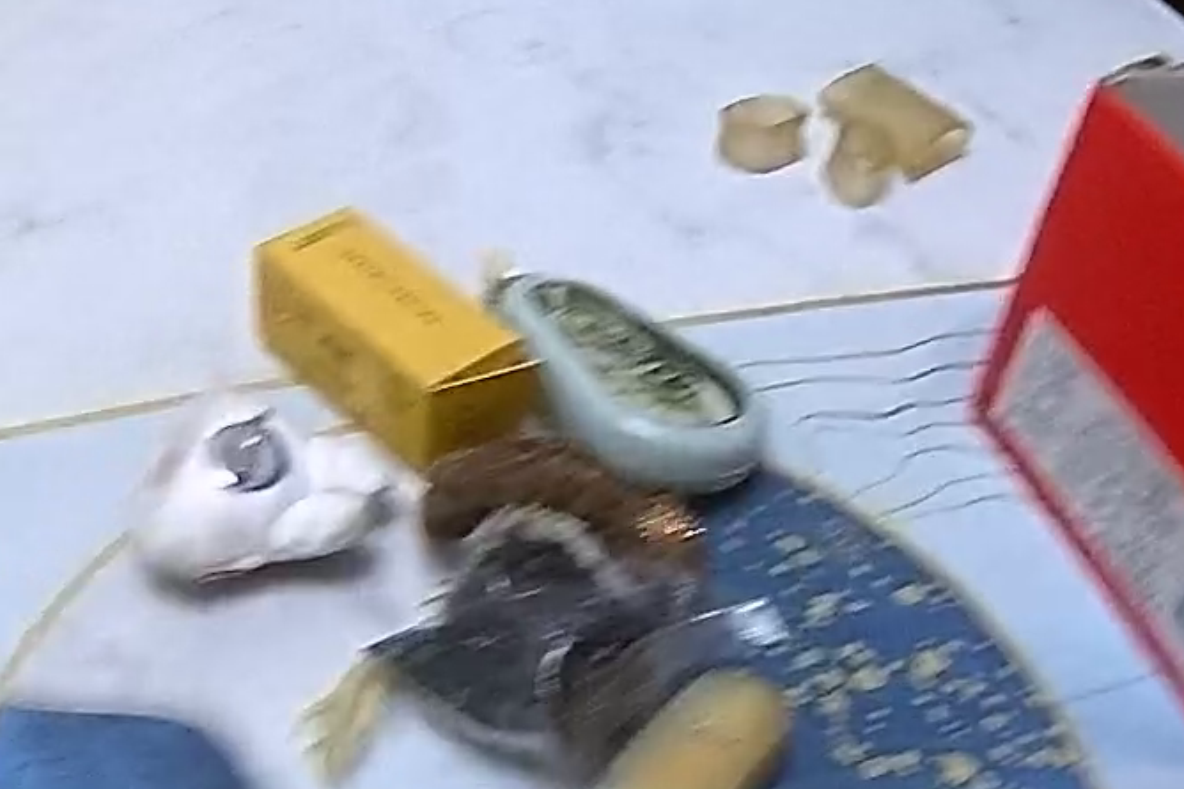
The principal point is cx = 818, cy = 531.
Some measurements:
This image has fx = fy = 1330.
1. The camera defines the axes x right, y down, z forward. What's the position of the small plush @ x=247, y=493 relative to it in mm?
(-119, -5, 274)
